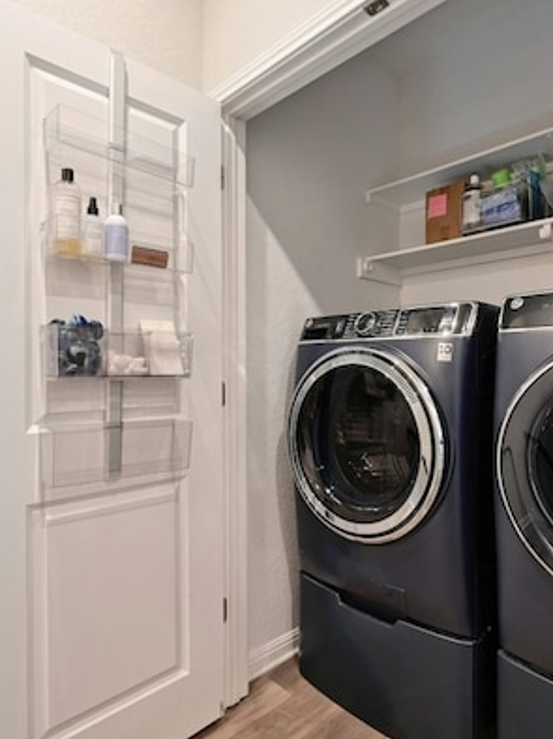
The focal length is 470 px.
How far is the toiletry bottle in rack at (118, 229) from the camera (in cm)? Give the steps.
Edges: (117, 204), (116, 261)
Real size: about 14.9 cm
Size in the image = sqrt((117 - 116)^2 + (261 - 204)^2) = 57 px
Distance from the camera = focal length * real size / size in the image = 470 * 14.9 / 57 = 122.9 cm
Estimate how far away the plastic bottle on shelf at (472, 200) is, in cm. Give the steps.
Edges: (472, 174), (470, 233)
Real size: about 25.2 cm
Size in the image = sqrt((472 - 470)^2 + (233 - 174)^2) = 59 px
Distance from the camera = focal length * real size / size in the image = 470 * 25.2 / 59 = 200.7 cm
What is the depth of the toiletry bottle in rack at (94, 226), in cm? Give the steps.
Edges: (93, 196), (92, 256)
Real size: about 15.6 cm
Size in the image = sqrt((93 - 92)^2 + (256 - 196)^2) = 60 px
Distance from the camera = focal length * real size / size in the image = 470 * 15.6 / 60 = 122.2 cm
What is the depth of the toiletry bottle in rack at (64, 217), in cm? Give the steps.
Edges: (65, 167), (65, 256)
Real size: about 22.5 cm
Size in the image = 256 - 167 = 89 px
Distance from the camera = focal length * real size / size in the image = 470 * 22.5 / 89 = 118.8 cm
